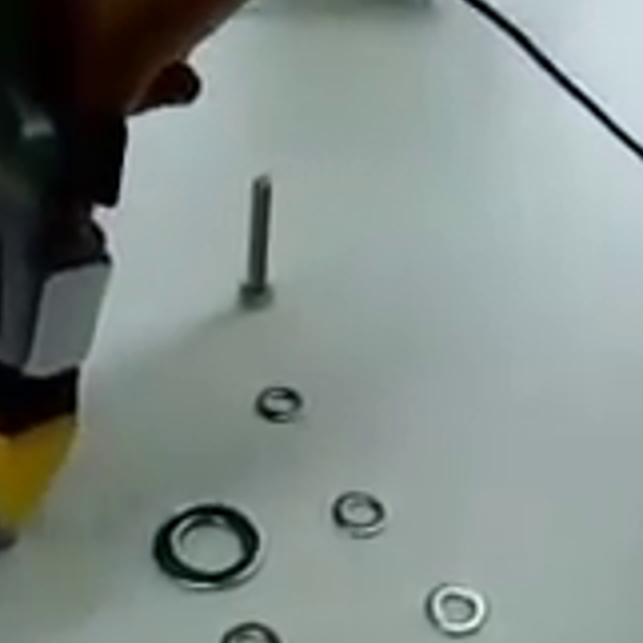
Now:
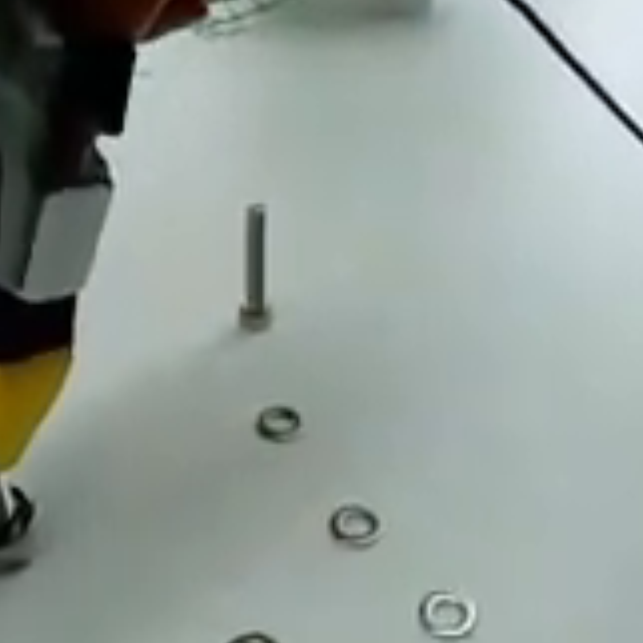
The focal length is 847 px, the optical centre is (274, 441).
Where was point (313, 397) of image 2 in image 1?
[316, 377]
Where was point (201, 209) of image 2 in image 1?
[204, 172]
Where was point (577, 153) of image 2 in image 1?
[582, 147]
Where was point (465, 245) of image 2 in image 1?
[471, 232]
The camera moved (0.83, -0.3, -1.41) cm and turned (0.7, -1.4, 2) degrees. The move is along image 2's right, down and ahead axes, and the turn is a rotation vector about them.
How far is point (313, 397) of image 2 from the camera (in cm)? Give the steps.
In image 1: (316, 377)
Lens distortion: small
With the camera's turn undone = (316, 377) rotated by (-0.7, 1.4, -2) degrees = (335, 386)
Parallax in x = 335 - 313 = 22 px
Pixels from centre = 335 - 274 = 61 px
Depth = (focal length · move right - pixels from centre · move ahead) / parallax = (847 · 0.83 - 61 · (-1.41)) / 22 = (703.01 - (-86.01)) / 22 = 789.02 / 22 = 35.9 cm
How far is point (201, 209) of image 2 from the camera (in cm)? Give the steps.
In image 1: (204, 172)
Lens distortion: too large to triangulate
Depth ≈ 49.7 cm
